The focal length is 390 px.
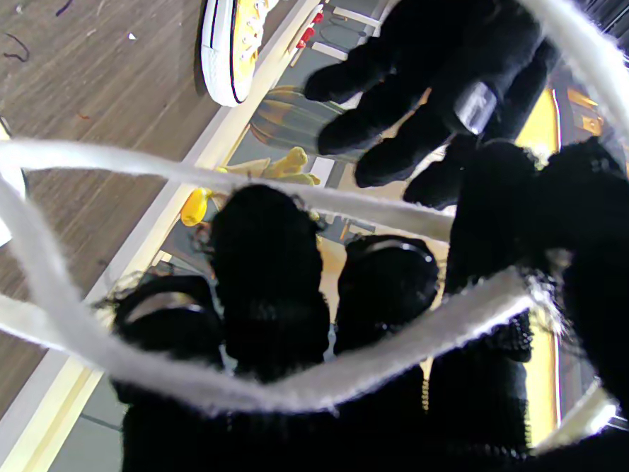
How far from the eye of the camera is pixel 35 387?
1.132 feet

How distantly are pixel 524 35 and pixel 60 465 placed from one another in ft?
1.461

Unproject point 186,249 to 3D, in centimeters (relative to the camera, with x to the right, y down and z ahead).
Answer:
(-14.5, 1.6, 44.6)

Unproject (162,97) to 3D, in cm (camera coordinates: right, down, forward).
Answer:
(-14.7, -13.4, 38.1)

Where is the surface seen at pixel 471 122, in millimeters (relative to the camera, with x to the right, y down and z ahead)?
(54, -39, 130)

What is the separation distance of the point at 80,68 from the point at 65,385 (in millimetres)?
273

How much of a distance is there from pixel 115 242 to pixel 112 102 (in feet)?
0.502

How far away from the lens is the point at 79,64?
250 mm

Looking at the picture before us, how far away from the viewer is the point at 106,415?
0.360m

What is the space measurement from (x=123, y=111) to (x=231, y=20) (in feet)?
0.503

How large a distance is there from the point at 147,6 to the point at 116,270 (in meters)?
0.248

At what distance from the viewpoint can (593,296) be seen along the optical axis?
59 mm

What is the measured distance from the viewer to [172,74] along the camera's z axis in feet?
1.255

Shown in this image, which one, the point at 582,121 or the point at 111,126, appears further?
the point at 582,121

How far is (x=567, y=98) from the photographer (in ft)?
2.469

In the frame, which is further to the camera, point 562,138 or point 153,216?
point 562,138

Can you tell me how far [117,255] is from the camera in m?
0.411

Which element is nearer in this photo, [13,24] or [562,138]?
[13,24]

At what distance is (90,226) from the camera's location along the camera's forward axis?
0.343 metres

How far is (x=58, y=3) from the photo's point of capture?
0.215 meters

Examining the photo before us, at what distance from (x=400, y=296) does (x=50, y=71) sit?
0.812ft

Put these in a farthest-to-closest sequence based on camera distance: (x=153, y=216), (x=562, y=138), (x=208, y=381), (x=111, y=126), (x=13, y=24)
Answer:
(x=562, y=138)
(x=153, y=216)
(x=111, y=126)
(x=13, y=24)
(x=208, y=381)

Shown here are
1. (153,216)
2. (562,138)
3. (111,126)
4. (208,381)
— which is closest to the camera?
(208,381)
